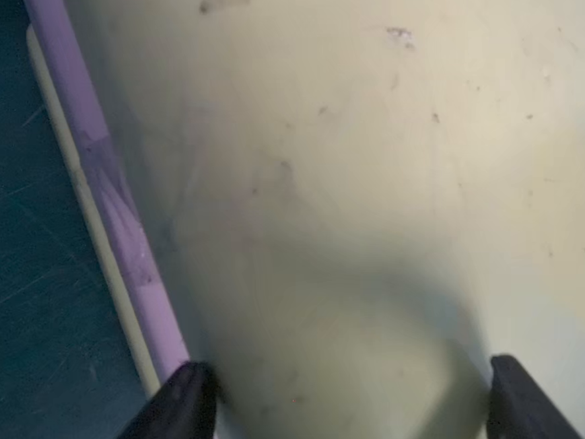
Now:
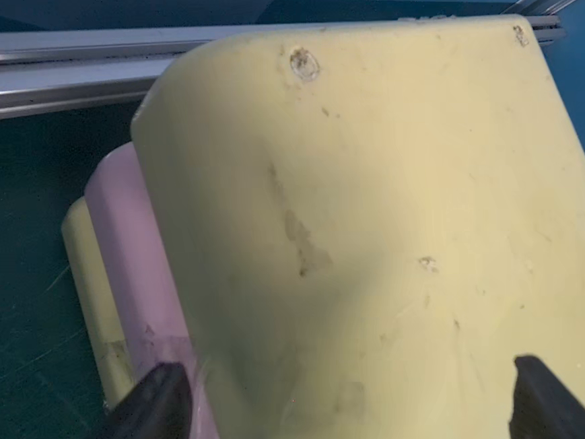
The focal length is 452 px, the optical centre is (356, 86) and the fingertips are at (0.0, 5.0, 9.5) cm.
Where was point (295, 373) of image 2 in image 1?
[195, 142]
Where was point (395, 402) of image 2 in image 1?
[337, 194]
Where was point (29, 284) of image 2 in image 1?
[3, 118]
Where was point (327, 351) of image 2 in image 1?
[238, 116]
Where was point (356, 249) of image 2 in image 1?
out of view
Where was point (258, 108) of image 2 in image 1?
out of view
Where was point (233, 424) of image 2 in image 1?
[148, 220]
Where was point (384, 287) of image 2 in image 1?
[330, 50]
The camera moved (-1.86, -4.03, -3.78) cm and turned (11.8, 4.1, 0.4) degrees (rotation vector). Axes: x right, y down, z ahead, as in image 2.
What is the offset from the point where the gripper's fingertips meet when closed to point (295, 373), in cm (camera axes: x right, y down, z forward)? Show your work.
Same point in image 1: (195, 142)
Lens distortion: small
With the camera's turn undone = (195, 142) rotated by (-11.8, -4.1, -0.4) degrees = (149, 245)
Disparity in x = 149 − 295 = -146 px
Pixels from centre = 149 − 356 = -207 px
Depth = (focal length × move right − pixels from centre × move ahead) / disparity = (452 × (-1.86) − (-207) × (-3.78)) / (-146) = (-840.72 − 782.46) / (-146) = -1623.18 / (-146) = 11.1 cm
Right of the camera ≈ -1.5 cm
Down from the camera ≈ 6.6 cm
From the fingertips = (right, down, depth) − fingertips = (-1.5, 6.6, 11.1) − (0.0, 5.0, 9.5) = (-1.5, 1.6, 1.6) cm
Would closing now pinch that exact spot? no
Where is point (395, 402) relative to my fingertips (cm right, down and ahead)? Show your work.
Same point in image 1: (337, 194)
Lens distortion: small, but non-square pixels can throw off triangulation
Estimated depth ≈ 11.8 cm
Right of the camera ≈ 1.0 cm
Down from the camera ≈ 7.7 cm
From the fingertips = (right, down, depth) − fingertips = (1.0, 7.7, 11.8) − (0.0, 5.0, 9.5) = (1.0, 2.7, 2.3) cm
Would closing now pinch that exact spot? no
